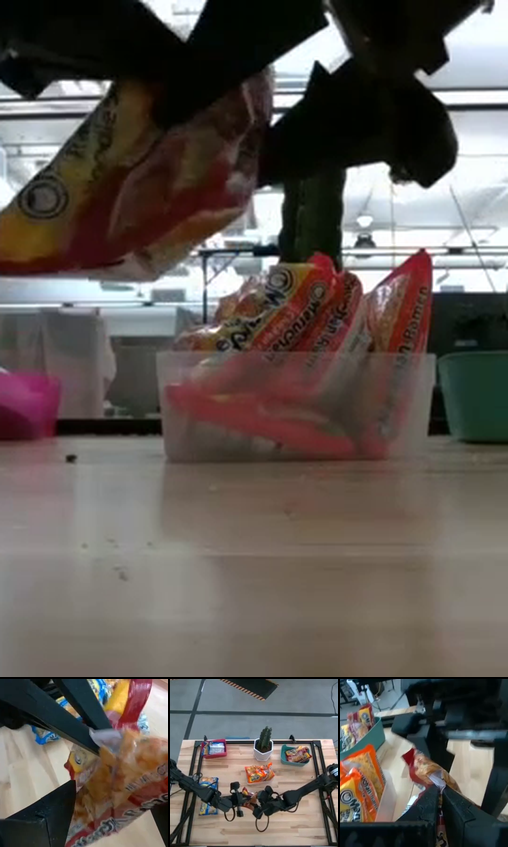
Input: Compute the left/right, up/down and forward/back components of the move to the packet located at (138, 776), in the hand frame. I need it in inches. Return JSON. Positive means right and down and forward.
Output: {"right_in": 0.3, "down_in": -1.0, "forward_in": -1.4}
